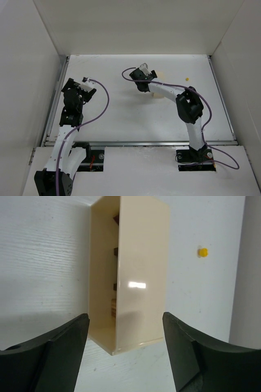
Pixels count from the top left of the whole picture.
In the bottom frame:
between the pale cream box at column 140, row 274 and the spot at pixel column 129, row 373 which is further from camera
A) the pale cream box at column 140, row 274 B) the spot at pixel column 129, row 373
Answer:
B) the spot at pixel column 129, row 373
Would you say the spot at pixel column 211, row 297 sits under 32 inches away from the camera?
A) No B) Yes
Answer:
B) Yes
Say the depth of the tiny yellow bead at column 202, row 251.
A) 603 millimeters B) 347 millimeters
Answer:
B) 347 millimeters
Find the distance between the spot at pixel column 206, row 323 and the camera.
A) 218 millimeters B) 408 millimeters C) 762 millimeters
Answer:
B) 408 millimeters
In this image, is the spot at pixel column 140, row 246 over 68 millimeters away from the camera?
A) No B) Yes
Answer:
B) Yes
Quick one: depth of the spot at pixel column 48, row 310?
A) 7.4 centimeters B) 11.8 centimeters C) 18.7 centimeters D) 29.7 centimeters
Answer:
C) 18.7 centimeters
